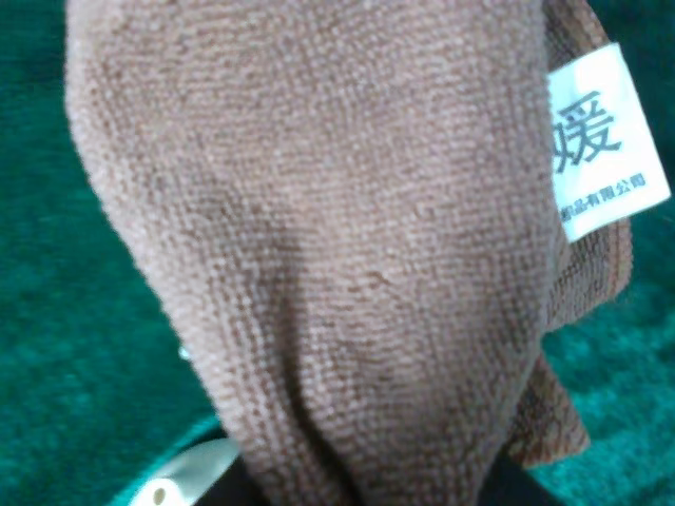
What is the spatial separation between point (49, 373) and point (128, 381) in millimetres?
32

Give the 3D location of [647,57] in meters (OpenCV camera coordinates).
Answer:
(0.117, -0.072, 0.244)

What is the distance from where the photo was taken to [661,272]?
0.898 ft

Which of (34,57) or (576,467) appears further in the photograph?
(576,467)

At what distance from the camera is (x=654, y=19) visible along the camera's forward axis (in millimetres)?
239

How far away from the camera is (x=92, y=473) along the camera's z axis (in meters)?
0.283

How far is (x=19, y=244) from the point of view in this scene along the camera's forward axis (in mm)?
250

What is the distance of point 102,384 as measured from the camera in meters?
0.271

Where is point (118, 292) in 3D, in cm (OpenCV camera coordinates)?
(-8.8, 1.8, 25.9)

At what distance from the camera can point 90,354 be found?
0.874 feet

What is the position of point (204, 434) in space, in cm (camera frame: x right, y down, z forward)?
(-5.8, 8.1, 28.0)

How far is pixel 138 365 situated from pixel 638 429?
8.95 inches

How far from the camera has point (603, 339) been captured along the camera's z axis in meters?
0.281

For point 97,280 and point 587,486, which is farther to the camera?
point 587,486

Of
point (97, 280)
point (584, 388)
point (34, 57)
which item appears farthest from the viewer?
point (584, 388)

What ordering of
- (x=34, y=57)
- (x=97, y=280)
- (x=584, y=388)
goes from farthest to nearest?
(x=584, y=388)
(x=97, y=280)
(x=34, y=57)

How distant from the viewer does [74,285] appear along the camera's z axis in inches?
10.11

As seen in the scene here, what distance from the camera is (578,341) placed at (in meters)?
0.280

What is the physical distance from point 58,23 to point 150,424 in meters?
0.164

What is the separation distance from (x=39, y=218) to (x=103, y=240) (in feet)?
0.081

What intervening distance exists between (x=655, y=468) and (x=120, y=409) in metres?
0.250

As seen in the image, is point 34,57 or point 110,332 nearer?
point 34,57

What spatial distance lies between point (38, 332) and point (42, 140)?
0.078 metres
